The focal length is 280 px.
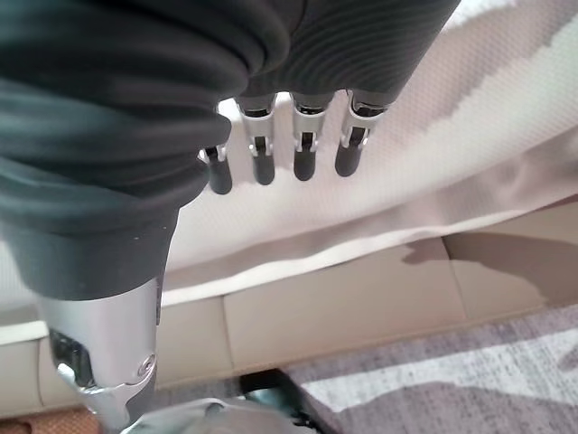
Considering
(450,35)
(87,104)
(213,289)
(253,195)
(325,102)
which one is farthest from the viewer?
(213,289)

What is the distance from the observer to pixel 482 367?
0.49 meters

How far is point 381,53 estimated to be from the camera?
7.4 cm

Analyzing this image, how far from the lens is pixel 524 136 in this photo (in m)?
0.20

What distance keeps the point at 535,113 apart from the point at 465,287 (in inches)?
6.60

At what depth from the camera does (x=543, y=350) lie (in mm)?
480

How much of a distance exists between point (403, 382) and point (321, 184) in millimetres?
431

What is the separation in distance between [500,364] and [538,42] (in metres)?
0.51

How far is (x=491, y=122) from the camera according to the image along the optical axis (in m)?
0.20

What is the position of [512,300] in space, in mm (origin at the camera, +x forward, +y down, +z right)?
(284, 69, 236)

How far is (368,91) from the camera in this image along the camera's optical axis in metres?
0.10

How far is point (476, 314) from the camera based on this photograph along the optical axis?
0.945 ft

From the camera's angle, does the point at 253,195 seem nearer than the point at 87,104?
No

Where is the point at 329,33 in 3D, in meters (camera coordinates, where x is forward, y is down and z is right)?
(0.067, -0.046, 0.012)

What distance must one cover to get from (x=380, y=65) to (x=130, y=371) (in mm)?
107

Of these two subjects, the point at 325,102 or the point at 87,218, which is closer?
the point at 87,218

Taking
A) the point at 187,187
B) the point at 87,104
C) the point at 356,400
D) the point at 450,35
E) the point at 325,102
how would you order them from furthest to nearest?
the point at 356,400, the point at 450,35, the point at 325,102, the point at 187,187, the point at 87,104

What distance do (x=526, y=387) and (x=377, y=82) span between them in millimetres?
619

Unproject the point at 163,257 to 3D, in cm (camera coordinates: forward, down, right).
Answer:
(7.0, 0.6, -2.8)

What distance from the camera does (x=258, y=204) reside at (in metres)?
0.24

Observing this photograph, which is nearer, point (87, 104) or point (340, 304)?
point (87, 104)

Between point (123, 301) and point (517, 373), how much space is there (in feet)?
2.11

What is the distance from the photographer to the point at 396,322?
0.973 ft
